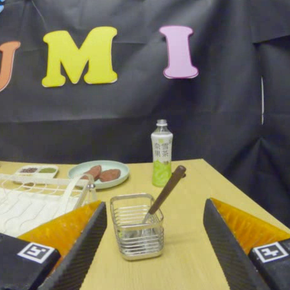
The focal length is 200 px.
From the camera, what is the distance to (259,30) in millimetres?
724

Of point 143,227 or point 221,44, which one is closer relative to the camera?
point 143,227

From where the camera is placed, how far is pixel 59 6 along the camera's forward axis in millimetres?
695

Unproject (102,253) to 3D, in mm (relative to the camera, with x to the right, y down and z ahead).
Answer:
(-76, 222, 296)

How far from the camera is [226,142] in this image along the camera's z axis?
93.5cm

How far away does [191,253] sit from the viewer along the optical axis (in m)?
0.292

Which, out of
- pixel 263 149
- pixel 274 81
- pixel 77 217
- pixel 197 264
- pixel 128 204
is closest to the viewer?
pixel 77 217

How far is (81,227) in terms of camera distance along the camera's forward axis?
0.111 metres

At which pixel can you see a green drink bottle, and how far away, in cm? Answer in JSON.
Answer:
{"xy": [161, 153], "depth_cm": 55.0}

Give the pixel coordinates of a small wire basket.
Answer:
(136, 227)

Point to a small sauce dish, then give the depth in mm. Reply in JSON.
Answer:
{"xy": [37, 169], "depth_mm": 662}

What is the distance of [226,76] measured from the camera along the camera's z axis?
2.838 ft

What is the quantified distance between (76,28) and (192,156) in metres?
0.920

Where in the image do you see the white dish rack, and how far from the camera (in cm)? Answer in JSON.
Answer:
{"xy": [0, 198], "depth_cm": 40.7}

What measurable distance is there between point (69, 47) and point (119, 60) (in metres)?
0.260

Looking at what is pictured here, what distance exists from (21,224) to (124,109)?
2.253 feet

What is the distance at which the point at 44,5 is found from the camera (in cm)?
67.1

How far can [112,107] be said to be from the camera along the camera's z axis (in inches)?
34.18

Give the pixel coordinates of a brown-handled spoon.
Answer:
(166, 193)

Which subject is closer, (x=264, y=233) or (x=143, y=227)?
(x=264, y=233)

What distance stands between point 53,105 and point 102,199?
1.907 feet

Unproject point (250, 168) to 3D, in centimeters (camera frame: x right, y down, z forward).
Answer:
(55.9, 16.2, 96.1)
